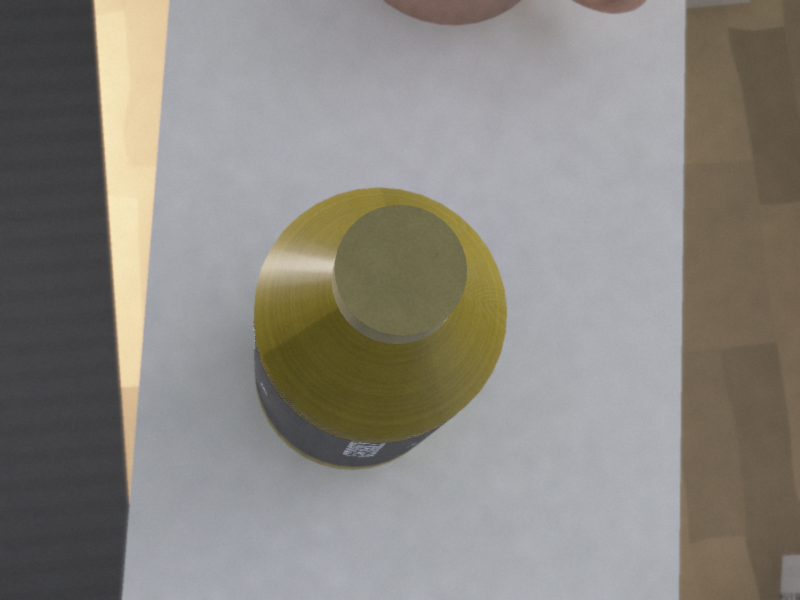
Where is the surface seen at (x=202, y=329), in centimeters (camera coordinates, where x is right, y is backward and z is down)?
(-6.7, -50.5, 1.0)

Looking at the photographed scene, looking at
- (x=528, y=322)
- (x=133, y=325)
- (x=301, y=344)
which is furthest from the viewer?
(x=133, y=325)

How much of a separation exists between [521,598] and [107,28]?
2.758 ft

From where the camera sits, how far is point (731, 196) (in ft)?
4.09

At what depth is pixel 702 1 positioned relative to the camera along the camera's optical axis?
125.8 centimetres

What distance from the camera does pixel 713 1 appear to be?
1.26m

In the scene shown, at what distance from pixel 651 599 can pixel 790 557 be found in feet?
2.35

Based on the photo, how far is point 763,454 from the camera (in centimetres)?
120.9

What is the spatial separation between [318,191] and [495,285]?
0.15m

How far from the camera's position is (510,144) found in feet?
1.73

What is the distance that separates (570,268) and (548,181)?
0.106 feet

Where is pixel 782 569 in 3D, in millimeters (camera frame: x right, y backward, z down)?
(308, -1191, 217)

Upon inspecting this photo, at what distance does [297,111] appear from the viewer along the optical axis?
20.56 inches

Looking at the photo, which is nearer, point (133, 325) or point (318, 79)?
point (318, 79)

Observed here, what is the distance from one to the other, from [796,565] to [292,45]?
78.4cm

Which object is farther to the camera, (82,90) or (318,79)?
(82,90)

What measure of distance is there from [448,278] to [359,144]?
19.6 centimetres

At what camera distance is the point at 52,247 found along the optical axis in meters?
1.90

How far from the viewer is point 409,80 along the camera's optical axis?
20.79 inches

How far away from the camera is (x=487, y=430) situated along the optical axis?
0.51m

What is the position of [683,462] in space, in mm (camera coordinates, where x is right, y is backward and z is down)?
(230, -1202, 132)

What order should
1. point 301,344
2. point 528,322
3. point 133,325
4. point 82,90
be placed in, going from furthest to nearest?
point 82,90 > point 133,325 > point 528,322 > point 301,344
